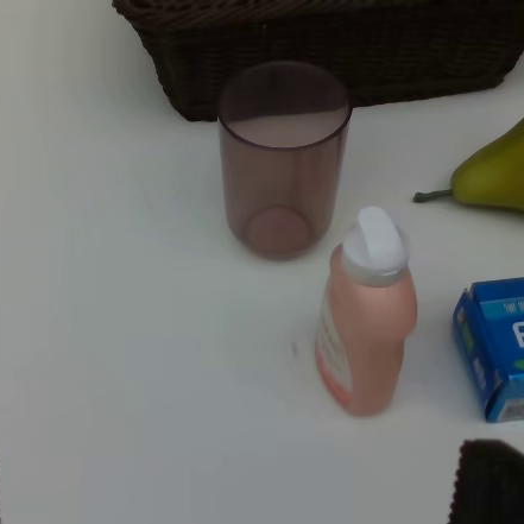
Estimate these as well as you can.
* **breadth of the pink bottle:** 3.6 cm
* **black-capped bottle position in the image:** no black-capped bottle visible
